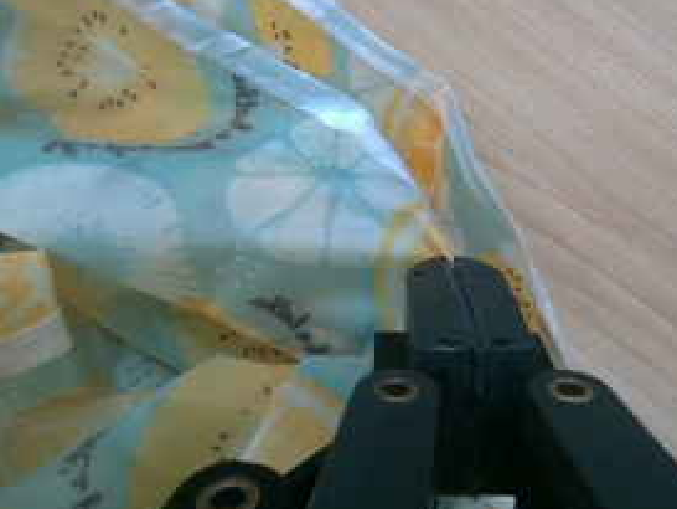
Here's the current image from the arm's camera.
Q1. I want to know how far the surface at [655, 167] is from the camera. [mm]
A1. The camera is 158 mm from the surface at [655, 167].

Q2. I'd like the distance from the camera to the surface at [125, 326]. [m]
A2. The depth is 0.135 m.

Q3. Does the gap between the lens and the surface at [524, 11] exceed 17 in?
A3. No

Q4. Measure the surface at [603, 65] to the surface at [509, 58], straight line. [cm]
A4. I get 3.3 cm.

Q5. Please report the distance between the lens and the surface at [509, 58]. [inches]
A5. Close to 7.5 in.

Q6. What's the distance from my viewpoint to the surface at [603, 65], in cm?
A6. 18.3 cm, roughly.

